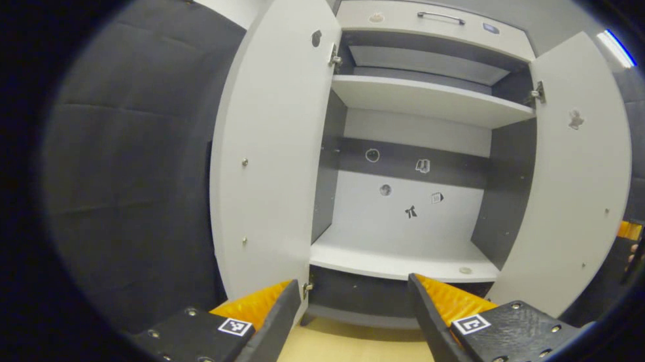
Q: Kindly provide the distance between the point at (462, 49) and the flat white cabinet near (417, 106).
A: 232 mm
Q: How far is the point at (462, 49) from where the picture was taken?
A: 327 mm
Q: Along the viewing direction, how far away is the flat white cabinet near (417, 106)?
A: 500 mm
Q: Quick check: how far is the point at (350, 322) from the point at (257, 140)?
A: 553 mm
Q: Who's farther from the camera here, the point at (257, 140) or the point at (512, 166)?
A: The point at (512, 166)
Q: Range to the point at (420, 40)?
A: 354 mm
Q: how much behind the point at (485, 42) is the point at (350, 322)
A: 182 mm
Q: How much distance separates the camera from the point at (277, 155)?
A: 279 mm
